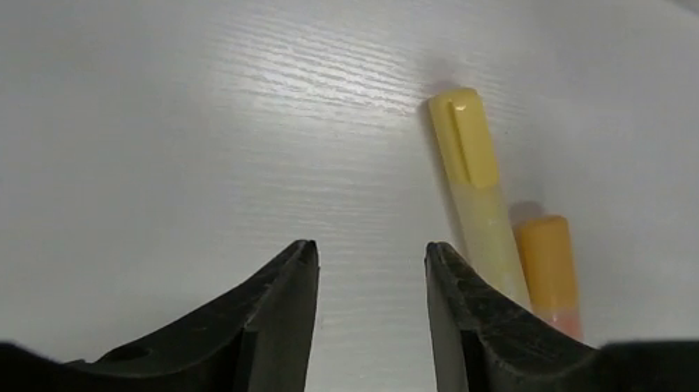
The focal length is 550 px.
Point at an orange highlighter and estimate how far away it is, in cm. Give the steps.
Location: (549, 261)
Edges: (526, 283), (576, 274)
Size in pixels = √((576 − 526)² + (283 − 274)²) = 51 px
Actual size ≈ 2.4 cm
Depth = focal length × actual size ÷ size in pixels = 550 × 2.4 ÷ 51 = 25.9 cm
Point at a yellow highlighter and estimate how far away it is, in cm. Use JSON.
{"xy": [472, 184], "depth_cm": 23.9}
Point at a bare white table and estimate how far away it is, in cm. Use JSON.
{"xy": [151, 59], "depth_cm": 20.2}
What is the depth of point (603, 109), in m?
0.291
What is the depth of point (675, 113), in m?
0.314
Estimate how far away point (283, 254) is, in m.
0.132
